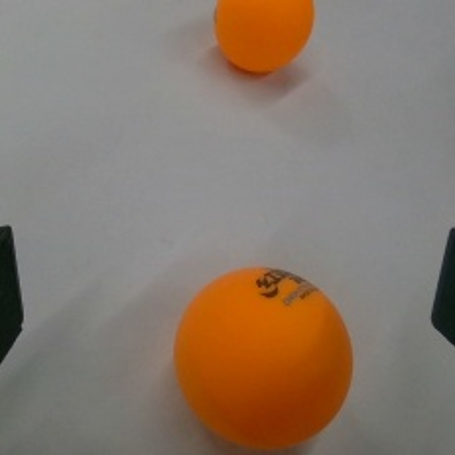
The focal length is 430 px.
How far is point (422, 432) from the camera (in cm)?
11.6
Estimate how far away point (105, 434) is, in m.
0.104
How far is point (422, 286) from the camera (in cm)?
14.1
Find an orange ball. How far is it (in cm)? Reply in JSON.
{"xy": [262, 349], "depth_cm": 8.4}
